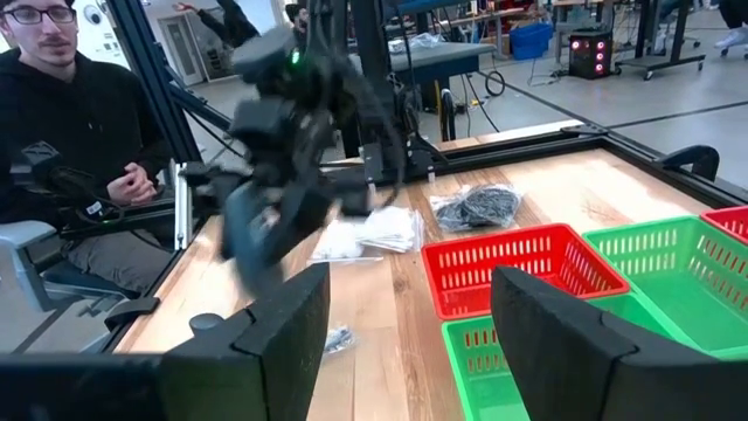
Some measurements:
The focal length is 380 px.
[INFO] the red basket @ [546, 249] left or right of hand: right
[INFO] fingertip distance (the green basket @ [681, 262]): 15.6 inches
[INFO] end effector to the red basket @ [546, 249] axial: 10.5 inches
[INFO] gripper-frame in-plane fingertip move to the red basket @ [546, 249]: 6.7 inches right; 4.8 inches down
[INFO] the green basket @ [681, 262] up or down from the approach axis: down
